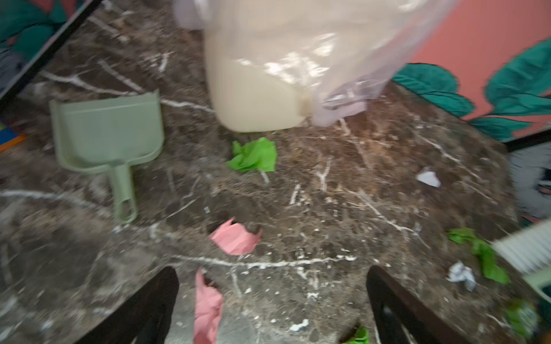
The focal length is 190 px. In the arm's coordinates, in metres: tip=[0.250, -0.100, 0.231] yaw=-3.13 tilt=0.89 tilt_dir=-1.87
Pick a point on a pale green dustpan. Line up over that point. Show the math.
Pale green dustpan: at (110, 131)
Going straight down, the gripper lands at: (216, 256)
Error right in the image ≈ -0.168 m
Error up in the image ≈ 0.164 m
Image right, in the arm's axes = (cos(yaw), sin(yaw)) = (cos(-3.13), sin(-3.13)) = (-1.000, -0.012)
Image up, in the arm's axes = (-sin(yaw), cos(yaw)) = (0.012, -1.000)
Move = error right × image right + error up × image up = -0.168 × (-1.000, -0.012) + 0.164 × (0.012, -1.000) = (0.170, -0.162) m
Goal = tip + move = (0.250, -0.100) + (0.170, -0.162) = (0.420, -0.262) m
Distance to move = √(0.170² + (-0.162)²) = 0.235 m
Lined up to begin with (within 0.02 m)? 0.235 ≥ 0.02, so no
